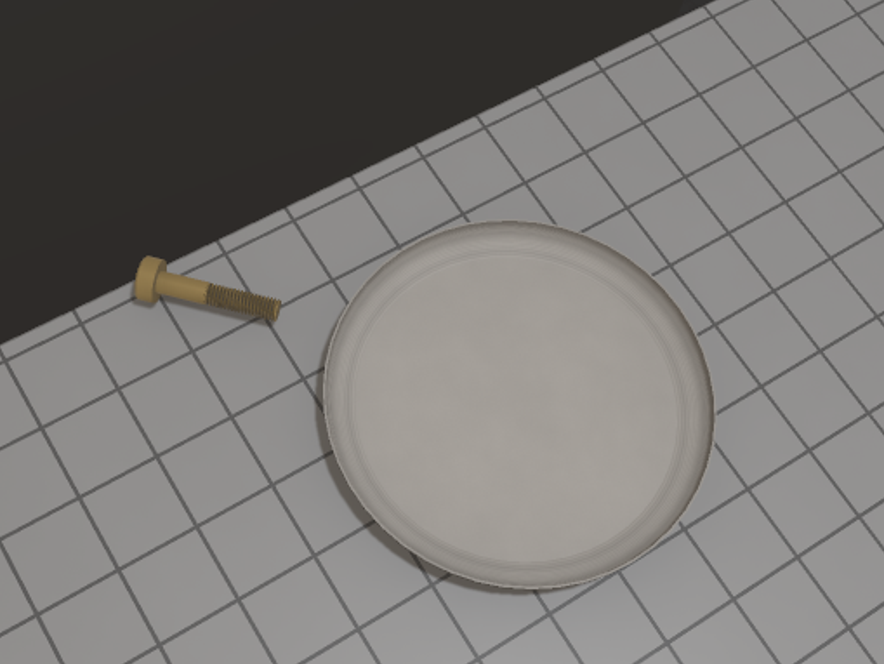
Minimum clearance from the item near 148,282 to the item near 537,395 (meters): 0.03 metres
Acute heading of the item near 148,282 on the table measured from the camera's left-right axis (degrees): 13 degrees
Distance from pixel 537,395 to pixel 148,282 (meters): 0.20 metres
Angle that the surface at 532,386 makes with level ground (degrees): 0 degrees
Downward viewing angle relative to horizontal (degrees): 64 degrees
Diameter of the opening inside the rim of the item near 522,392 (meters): 0.19 metres
